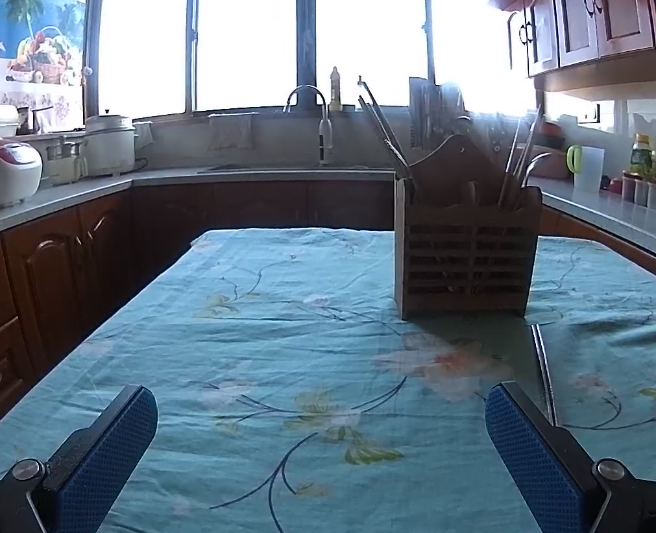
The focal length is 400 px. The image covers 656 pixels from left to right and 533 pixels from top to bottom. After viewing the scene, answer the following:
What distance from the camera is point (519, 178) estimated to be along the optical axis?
393 millimetres

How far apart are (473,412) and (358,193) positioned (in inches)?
47.61

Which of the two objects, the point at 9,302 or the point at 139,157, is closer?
the point at 9,302

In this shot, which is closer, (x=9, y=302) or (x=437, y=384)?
(x=437, y=384)

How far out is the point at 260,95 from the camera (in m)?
2.00

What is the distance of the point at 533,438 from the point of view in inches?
3.10

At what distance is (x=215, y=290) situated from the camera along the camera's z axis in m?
0.46

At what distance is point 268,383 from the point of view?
0.930ft

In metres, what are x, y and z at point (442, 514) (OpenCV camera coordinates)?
(0.059, 0.125, 0.169)

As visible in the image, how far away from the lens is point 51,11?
1431 millimetres

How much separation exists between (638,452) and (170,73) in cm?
241.0

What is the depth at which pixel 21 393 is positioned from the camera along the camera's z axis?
0.80 meters

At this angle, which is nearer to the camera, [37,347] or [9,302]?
[9,302]

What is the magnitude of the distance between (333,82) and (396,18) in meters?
0.57

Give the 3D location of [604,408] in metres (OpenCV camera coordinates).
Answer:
(0.207, 0.104, 0.233)

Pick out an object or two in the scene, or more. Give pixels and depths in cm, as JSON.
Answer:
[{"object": "thin metal strip", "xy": [545, 371], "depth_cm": 28.7}, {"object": "worktop", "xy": [207, 312], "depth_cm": 40.0}]

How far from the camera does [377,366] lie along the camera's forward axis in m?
0.31

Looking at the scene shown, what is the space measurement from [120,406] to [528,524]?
0.19 m
